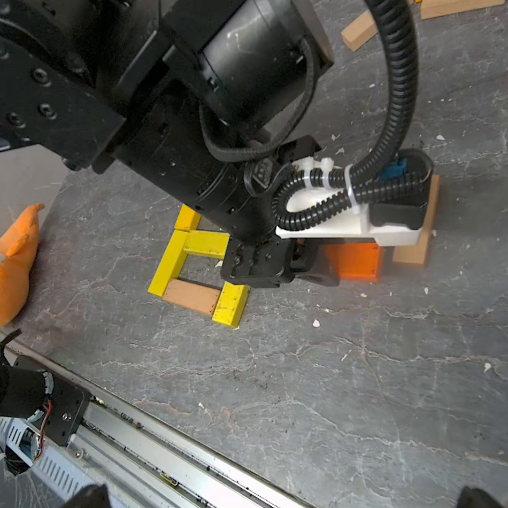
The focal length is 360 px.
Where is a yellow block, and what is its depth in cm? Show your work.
Position in the image: (172, 261)
Edge pixels: (157, 295), (186, 231)
Apparent size = √((186 - 157)² + (295 - 231)²) = 70 px
Actual size ≈ 8.9 cm
Distance = focal length × actual size / apparent size = 360 × 8.9 / 70 = 45.8 cm
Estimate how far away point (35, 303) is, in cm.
62.4
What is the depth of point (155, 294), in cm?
47.8
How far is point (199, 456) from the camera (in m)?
0.388
